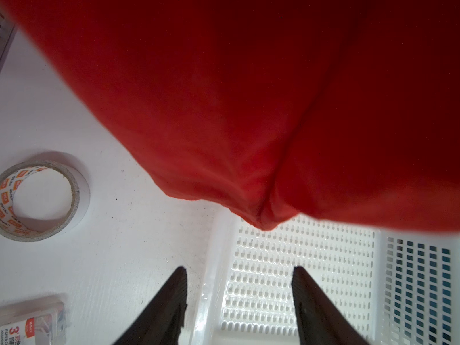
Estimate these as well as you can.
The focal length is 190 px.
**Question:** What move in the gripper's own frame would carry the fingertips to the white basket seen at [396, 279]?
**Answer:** 262 mm right; 209 mm down; 146 mm forward.

